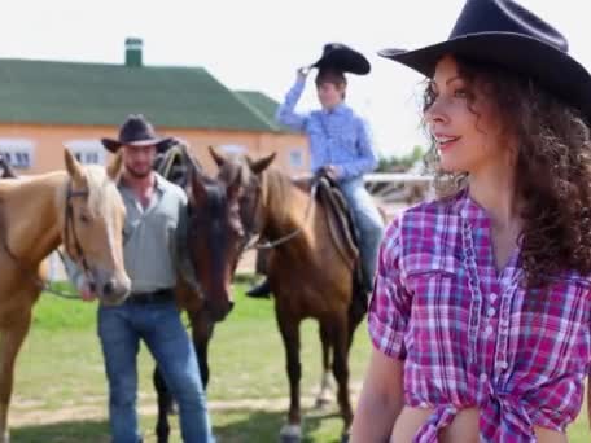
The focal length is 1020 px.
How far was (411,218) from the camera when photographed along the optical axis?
2.11m

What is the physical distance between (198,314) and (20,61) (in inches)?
1056

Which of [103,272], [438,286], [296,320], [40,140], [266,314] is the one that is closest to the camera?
[438,286]

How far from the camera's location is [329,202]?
24.5 ft

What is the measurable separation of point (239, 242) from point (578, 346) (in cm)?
442

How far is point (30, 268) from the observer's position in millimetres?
6207

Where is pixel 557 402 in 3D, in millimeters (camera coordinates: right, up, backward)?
(503, -347, -1971)

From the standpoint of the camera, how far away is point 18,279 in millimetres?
6182

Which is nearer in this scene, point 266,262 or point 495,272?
point 495,272

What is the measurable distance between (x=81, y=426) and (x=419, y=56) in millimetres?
6030

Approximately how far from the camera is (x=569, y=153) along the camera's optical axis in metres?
2.07

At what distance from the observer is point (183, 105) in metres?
30.7

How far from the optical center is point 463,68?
2.10 meters

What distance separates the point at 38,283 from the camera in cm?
634

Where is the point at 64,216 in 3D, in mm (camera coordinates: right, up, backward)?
(-1280, 25, -5622)

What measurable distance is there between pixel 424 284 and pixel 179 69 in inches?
1270

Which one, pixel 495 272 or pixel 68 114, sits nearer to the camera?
pixel 495 272

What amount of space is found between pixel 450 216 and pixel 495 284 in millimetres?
180

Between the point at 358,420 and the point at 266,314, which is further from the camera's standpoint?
the point at 266,314

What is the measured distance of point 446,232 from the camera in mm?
2067

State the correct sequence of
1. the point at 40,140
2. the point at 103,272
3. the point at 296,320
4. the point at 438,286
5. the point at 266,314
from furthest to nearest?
the point at 40,140
the point at 266,314
the point at 296,320
the point at 103,272
the point at 438,286

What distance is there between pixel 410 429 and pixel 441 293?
287 mm

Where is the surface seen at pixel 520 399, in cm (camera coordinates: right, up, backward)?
(43, -34, -195)
